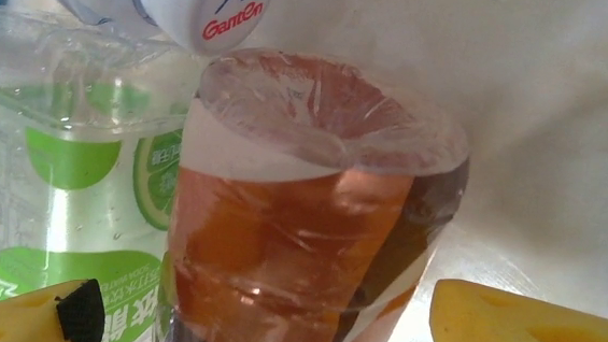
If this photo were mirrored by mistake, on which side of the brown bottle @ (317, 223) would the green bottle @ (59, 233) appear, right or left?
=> Right
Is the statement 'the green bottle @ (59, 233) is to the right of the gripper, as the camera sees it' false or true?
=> False
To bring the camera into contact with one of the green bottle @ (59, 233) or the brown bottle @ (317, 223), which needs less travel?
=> The brown bottle
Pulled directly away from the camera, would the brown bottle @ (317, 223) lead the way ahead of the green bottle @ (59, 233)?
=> No
